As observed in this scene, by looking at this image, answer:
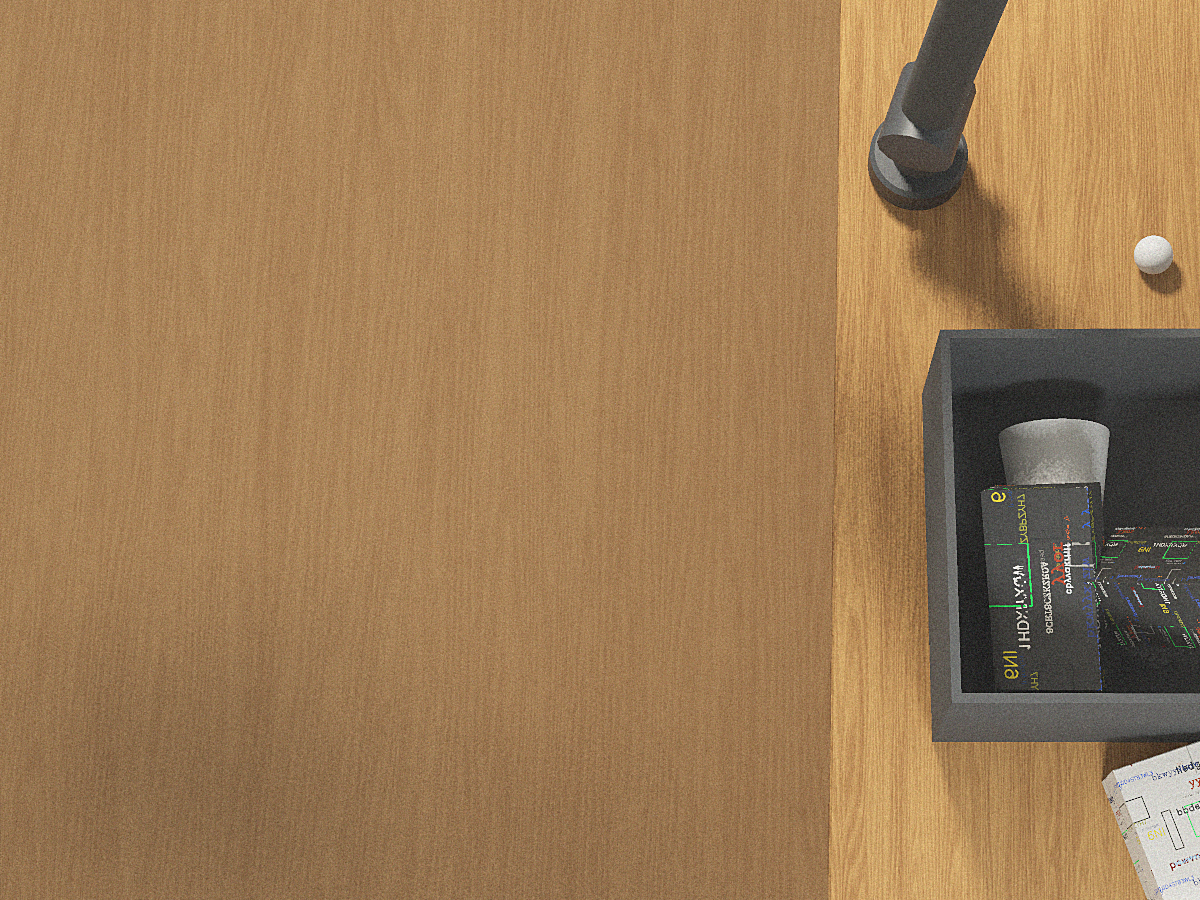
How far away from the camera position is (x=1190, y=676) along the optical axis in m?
2.168

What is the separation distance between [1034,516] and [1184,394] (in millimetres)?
218

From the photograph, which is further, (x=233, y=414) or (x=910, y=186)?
(x=233, y=414)

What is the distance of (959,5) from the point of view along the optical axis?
1946 millimetres

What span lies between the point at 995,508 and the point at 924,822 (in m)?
0.265

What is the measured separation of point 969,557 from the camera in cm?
220.2

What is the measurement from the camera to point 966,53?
2015mm

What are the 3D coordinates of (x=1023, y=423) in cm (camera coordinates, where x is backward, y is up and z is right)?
(-215.1, 2.2, 34.6)

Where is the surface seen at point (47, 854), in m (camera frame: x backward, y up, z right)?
(-2.976, -0.458, -0.625)

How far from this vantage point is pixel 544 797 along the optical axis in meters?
2.976

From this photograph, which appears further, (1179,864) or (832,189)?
(832,189)

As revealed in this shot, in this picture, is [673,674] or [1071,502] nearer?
[1071,502]

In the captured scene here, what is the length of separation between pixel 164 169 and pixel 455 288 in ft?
1.285

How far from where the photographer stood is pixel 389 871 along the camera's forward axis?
2.958 m

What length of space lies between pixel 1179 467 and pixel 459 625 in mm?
1062

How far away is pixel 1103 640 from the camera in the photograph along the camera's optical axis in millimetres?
2092

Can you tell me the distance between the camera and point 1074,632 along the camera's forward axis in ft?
6.851

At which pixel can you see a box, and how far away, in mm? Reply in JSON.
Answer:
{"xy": [1046, 587], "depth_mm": 2095}
